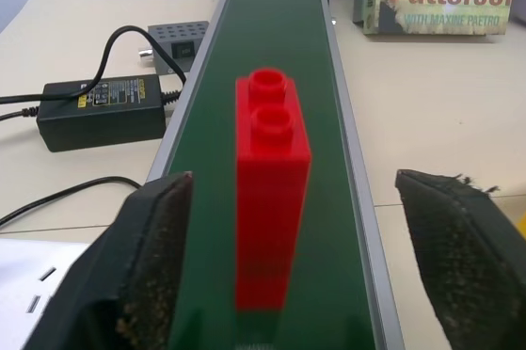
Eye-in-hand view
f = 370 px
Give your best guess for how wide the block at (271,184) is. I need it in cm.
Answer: 1.6 cm
